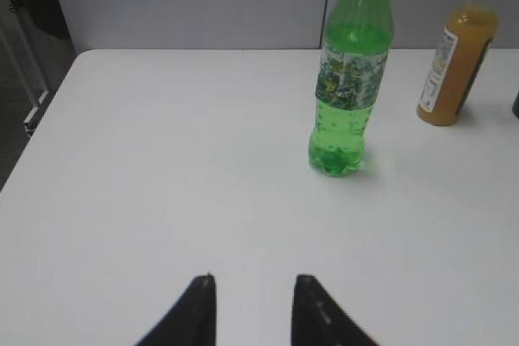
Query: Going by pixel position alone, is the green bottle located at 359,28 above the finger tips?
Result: yes
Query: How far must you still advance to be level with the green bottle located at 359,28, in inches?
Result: about 11.9 inches
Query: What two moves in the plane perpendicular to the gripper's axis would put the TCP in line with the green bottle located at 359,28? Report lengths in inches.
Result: right: 3.8 inches / up: 3.1 inches
